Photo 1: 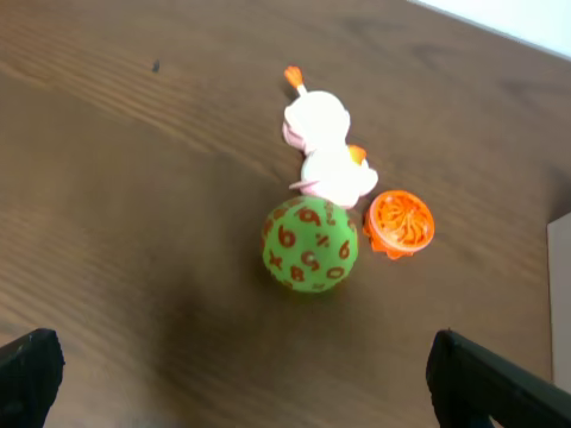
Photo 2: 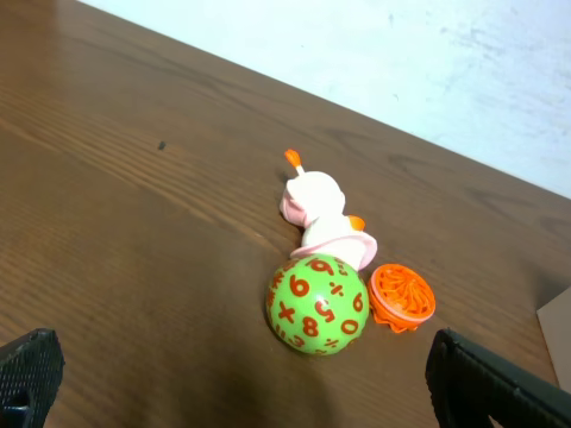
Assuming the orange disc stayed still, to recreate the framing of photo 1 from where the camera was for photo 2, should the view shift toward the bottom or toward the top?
Toward the bottom

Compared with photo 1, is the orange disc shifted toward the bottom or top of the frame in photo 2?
Bottom

